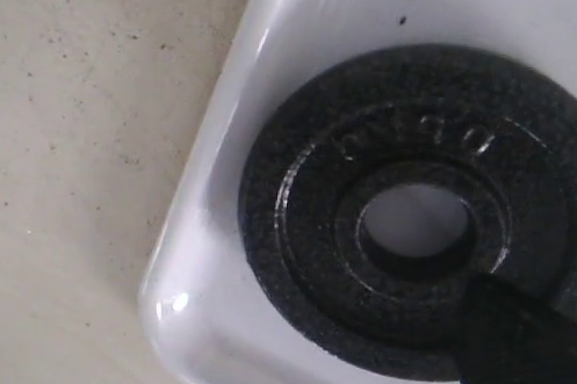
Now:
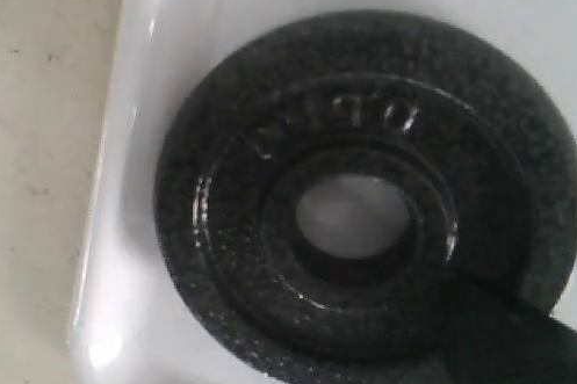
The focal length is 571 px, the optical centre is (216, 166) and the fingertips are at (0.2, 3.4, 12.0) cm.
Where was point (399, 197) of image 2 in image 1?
[463, 209]
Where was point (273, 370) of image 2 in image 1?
[324, 343]
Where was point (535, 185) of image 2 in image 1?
out of view
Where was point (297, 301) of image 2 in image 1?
[356, 286]
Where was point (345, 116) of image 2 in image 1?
[428, 134]
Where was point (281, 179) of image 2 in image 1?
[361, 180]
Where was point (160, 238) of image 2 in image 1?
[243, 217]
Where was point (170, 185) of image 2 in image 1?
[260, 172]
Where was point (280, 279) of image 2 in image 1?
[344, 265]
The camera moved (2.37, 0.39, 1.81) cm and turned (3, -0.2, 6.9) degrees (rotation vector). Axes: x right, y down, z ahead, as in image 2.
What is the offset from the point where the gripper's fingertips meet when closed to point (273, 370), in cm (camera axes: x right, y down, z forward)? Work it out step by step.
Same point in image 1: (324, 343)
Lens distortion: small
Corrected for the turn = (324, 343) rotated by (-3, 0.2, -6.9) degrees = (351, 362)
Shift in x = 351 − 273 = 78 px
Pixels from centre = 351 − 216 = 135 px
Depth = (focal length × move right − pixels from centre × move ahead) ÷ shift = (571 × 2.37 − 135 × 1.81) ÷ 78 = (1353.27 − 244.35) ÷ 78 = 1108.92 ÷ 78 = 14.2 cm
Right of the camera = (x − centre x) × depth ÷ focal length = (273 − 216) × 14.2 ÷ 571 = 1.4 cm
Down from the camera = (y − centre y) × depth ÷ focal length = (370 − 166) × 14.2 ÷ 571 = 5.1 cm
Offset = (right, down, depth) − fingertips = (1.4, 5.1, 14.2) − (0.2, 3.4, 12.0) = (1.2, 1.7, 2.2) cm
If I closed now, would that point be between the fingertips? no
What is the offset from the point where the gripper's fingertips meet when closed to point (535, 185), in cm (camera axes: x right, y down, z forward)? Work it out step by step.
Same point in image 1: out of view, so can't triangulate
Depth ≈ 11.8 cm
Right of the camera = (x − centre x) × depth ÷ focal length = (535 − 216) × 11.8 ÷ 571 = 6.6 cm
Down from the camera = (y − centre y) × depth ÷ focal length = (185 − 166) × 11.8 ÷ 571 = 0.4 cm
Offset = (right, down, depth) − fingertips = (6.6, 0.4, 11.8) − (0.2, 3.4, 12.0) = (6.4, -3.0, -0.2) cm
If I closed now, would that point be between the fingertips? no
